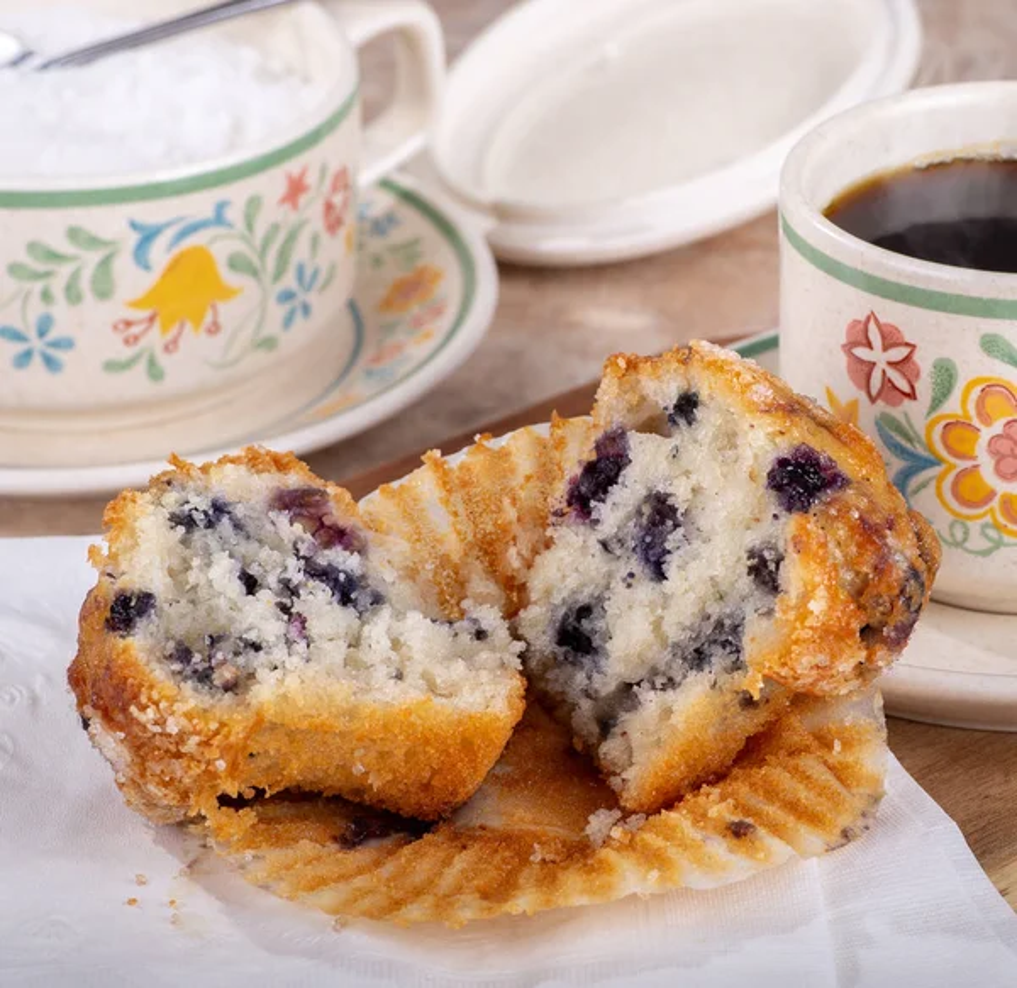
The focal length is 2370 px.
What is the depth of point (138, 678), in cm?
30.9
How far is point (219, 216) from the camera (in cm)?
41.9
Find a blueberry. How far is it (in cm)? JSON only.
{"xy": [316, 517], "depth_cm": 34.0}
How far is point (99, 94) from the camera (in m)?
0.431
